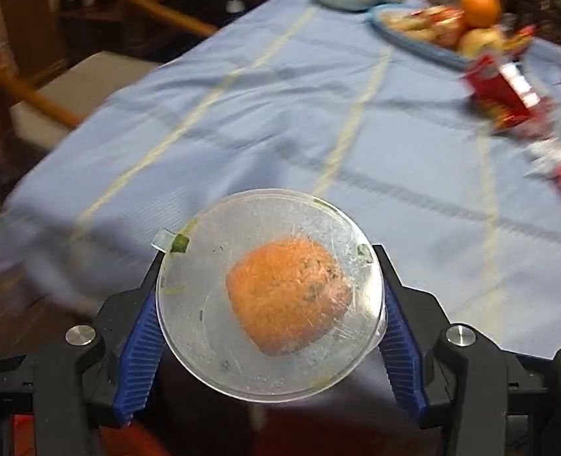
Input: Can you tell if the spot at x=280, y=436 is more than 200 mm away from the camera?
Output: Yes
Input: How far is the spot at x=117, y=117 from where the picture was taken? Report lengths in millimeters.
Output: 362 mm
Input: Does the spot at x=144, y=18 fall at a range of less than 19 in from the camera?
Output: No
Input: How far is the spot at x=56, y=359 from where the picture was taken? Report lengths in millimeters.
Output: 70 mm
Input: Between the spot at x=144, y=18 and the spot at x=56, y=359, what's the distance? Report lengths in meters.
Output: 1.18 m
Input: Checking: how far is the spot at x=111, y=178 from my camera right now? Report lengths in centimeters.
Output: 30 cm
